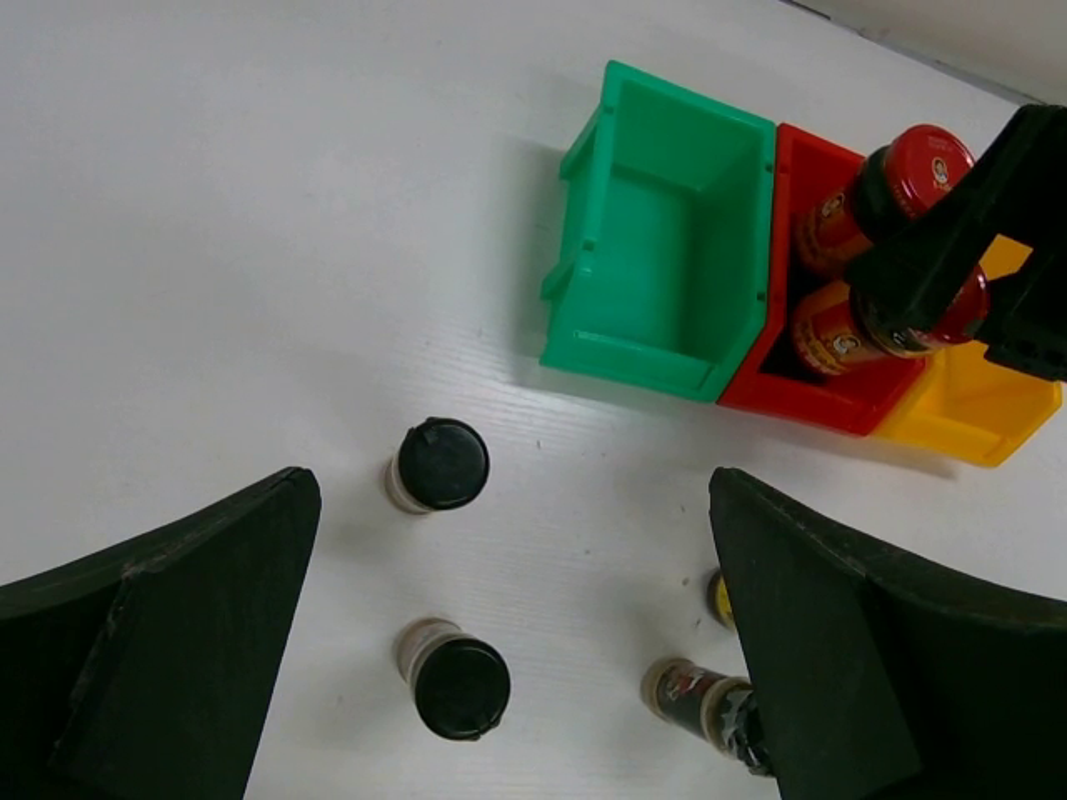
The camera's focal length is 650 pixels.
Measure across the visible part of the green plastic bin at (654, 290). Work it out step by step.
Physical size ≈ 18.2 cm
Opposite edges: (640, 386), (686, 91)
Size in the image = √((686 − 640)² + (386 − 91)²) = 299 px
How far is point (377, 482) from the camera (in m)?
0.375
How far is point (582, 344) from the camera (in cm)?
38.1
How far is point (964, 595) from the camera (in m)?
0.076
